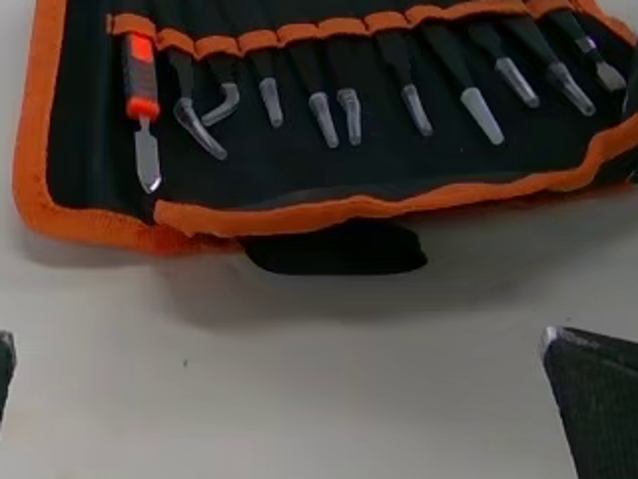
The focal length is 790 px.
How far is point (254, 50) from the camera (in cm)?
26.3
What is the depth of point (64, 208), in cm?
20.2
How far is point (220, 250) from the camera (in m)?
0.200
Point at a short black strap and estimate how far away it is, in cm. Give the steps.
Position in the image: (333, 248)
Endpoints: (244, 247), (421, 247)
Apparent span = 421 - 244 = 177 px
Actual span ≈ 4.4 cm
Depth = focal length * actual span / apparent span = 790 * 4.4 / 177 = 19.6 cm
